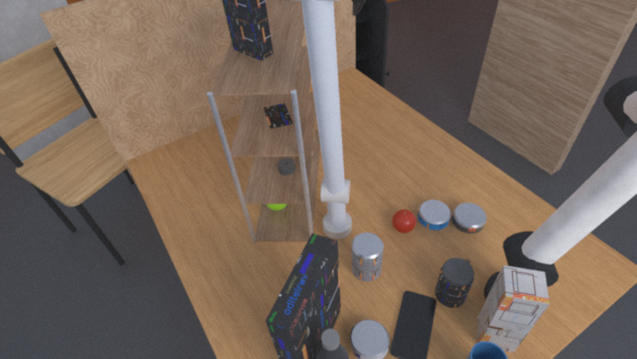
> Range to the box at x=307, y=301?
67.1 centimetres
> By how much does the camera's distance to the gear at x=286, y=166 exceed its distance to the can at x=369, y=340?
16.8 centimetres
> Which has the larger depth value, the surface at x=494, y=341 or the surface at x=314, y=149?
The surface at x=314, y=149
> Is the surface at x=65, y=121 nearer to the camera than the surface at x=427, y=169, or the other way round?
The surface at x=427, y=169
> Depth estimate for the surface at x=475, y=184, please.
119.3 centimetres
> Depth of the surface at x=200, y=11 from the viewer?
120.5 centimetres
